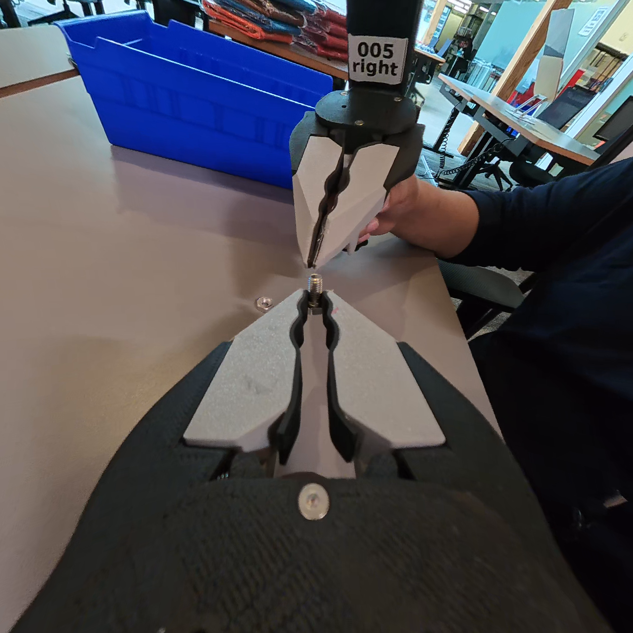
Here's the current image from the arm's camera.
Query: If I'm looking through this camera, how far away is the spot at pixel (423, 14) in meters? Roughly is fine.
Result: 4.7 metres.
Query: Estimate how far from the lens the spot at pixel (470, 132) is. (Unit: meters) Roughly is fine.
Result: 3.6 metres.
Query: Which one is more distant from the lens: the spot at pixel (623, 109) or the spot at pixel (66, 157)?
Result: The spot at pixel (623, 109).
Query: does the spot at pixel (542, 46) exceed 2 metres in distance from the camera
Yes or no?
Result: Yes.
